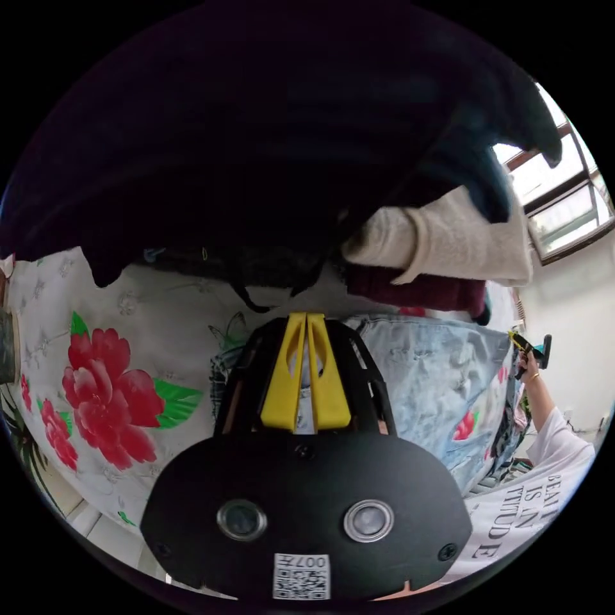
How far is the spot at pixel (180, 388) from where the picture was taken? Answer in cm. 14.6
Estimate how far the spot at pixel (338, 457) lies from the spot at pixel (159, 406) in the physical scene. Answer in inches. 7.6
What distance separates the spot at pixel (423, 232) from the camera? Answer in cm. 11.4
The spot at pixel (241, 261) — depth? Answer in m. 0.158
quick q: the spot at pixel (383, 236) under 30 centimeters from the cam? yes
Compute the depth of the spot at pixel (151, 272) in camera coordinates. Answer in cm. 15.6
